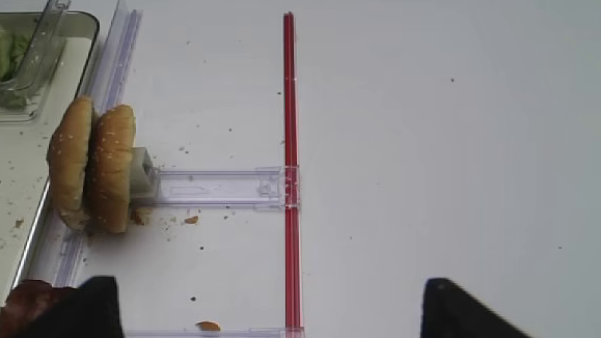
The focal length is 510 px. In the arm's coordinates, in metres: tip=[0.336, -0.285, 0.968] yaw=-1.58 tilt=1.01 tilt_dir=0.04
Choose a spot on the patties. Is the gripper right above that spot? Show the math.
Patties: pixel (31, 306)
Going straight down, the gripper lands: below the image
Offset right in the image ≈ -0.146 m
Offset up in the image ≈ 0.066 m
Image right, in the arm's axes = (cos(yaw), sin(yaw)) = (cos(-1.58), sin(-1.58)) = (-0.009, -1.000)
Image up, in the arm's axes = (-sin(yaw), cos(yaw)) = (1.000, -0.009)
Move = offset right × image right + offset up × image up = -0.146 × (-0.009, -1.000) + 0.066 × (1.000, -0.009) = (0.067, 0.145) m
Target = tip + move = (0.336, -0.285) + (0.067, 0.145) = (0.403, -0.140) m
Length of the move = √(0.067² + 0.145²) = 0.160 m
Lined up (within 0.02 m)? 0.160 ≥ 0.02, so no
